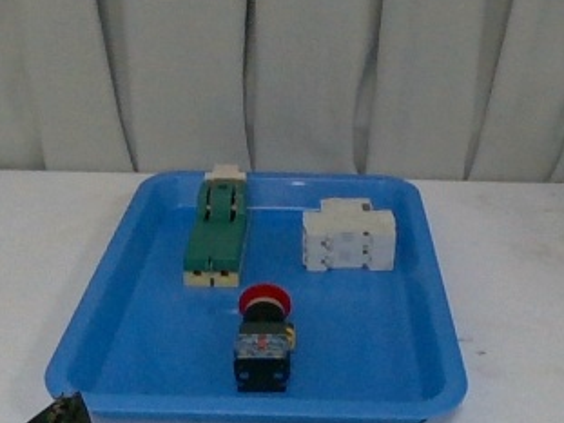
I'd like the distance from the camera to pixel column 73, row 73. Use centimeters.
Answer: approx. 71.6cm
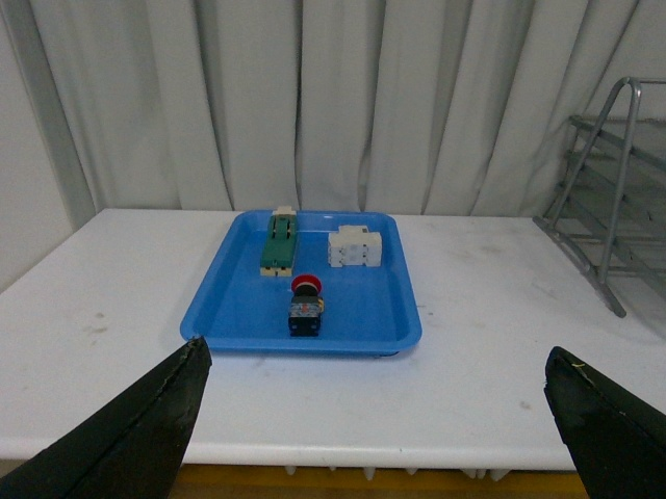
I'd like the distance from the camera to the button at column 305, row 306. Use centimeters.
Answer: approx. 47.7cm
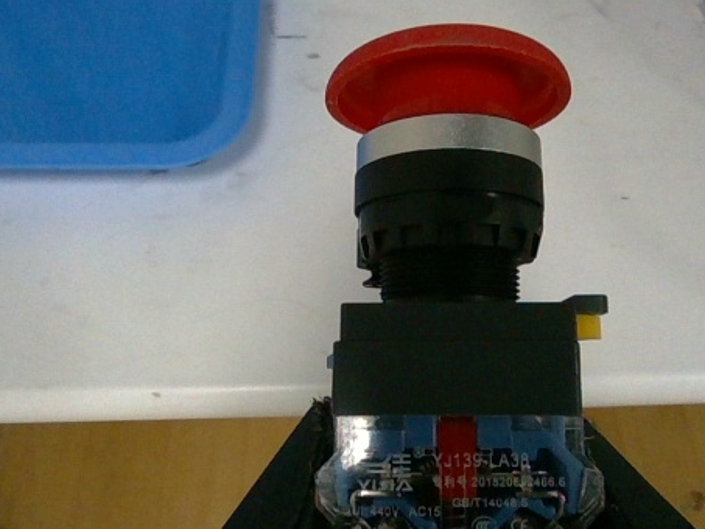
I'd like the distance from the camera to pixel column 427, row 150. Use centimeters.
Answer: approx. 8.4cm
